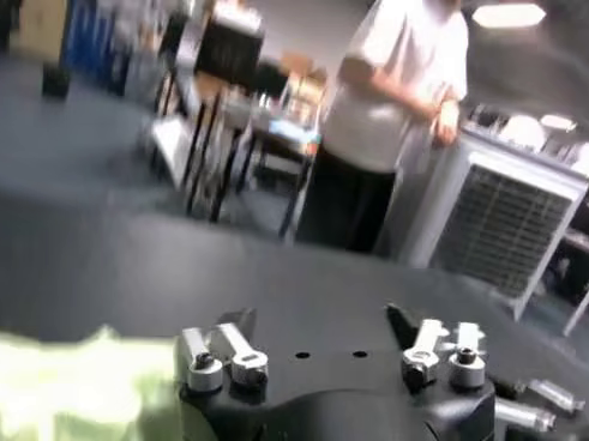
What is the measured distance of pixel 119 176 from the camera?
3.047 m

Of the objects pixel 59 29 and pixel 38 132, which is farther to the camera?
pixel 59 29

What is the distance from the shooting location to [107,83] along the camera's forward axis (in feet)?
21.327

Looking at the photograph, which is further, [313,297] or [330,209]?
[330,209]

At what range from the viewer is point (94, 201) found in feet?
8.265

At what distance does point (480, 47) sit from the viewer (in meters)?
5.509

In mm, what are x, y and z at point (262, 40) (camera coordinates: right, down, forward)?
(-172, -965, 2119)

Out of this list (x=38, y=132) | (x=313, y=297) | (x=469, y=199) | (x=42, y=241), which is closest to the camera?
(x=42, y=241)

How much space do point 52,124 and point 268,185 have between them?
210.6 cm

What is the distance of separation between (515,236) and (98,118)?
447.9 cm

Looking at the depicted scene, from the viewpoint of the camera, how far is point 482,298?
799 millimetres

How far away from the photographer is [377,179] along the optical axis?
4.417 ft

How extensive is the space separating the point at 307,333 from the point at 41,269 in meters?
0.298

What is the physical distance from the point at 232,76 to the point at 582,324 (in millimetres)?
3827

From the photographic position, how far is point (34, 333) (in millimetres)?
337

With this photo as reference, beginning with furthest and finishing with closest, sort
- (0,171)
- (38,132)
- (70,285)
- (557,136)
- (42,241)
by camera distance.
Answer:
(557,136) > (38,132) > (0,171) > (42,241) > (70,285)

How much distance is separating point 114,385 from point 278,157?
13.497 ft

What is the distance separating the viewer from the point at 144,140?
3766 millimetres

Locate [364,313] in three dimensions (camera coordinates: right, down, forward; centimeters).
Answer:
(10.1, 13.4, 56.7)

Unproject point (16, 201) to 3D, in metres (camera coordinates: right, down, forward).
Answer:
(-0.361, -0.024, 0.521)

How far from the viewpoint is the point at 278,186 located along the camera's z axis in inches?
171.82

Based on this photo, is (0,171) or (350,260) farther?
(0,171)

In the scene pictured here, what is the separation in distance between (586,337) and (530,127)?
3466mm
